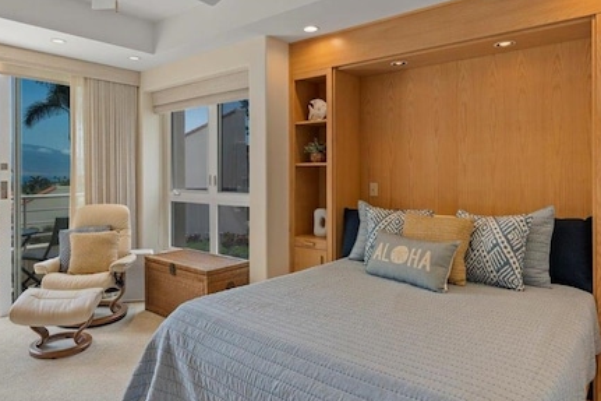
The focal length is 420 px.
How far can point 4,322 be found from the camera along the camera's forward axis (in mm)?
3502

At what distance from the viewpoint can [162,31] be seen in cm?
368

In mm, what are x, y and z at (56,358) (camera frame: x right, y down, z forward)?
(-1694, 1087, 2837)

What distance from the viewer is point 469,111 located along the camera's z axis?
3134 mm

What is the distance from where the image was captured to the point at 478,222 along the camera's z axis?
2.74 metres

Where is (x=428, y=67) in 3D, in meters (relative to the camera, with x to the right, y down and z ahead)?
(0.97, -1.03, 3.28)

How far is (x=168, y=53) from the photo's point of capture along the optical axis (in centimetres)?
378

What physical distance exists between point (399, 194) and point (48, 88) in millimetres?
3543

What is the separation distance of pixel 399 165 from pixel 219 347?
87.6 inches

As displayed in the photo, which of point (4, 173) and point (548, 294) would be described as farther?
point (4, 173)

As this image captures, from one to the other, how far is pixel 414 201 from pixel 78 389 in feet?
8.74

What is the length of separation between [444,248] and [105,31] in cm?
314

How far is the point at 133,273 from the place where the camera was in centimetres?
409

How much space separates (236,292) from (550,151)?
7.18 ft

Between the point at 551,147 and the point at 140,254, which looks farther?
the point at 140,254

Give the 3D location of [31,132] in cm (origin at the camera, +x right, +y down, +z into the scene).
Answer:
(-264, -67, 384)

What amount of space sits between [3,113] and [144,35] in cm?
147

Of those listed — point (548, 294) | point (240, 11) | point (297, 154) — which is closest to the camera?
point (548, 294)

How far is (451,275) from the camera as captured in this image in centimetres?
260

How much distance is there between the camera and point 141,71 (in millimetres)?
4452

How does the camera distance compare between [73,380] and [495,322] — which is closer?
[495,322]

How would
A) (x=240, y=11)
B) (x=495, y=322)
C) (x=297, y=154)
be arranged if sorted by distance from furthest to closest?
(x=297, y=154) → (x=240, y=11) → (x=495, y=322)

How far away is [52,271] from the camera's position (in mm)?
3439
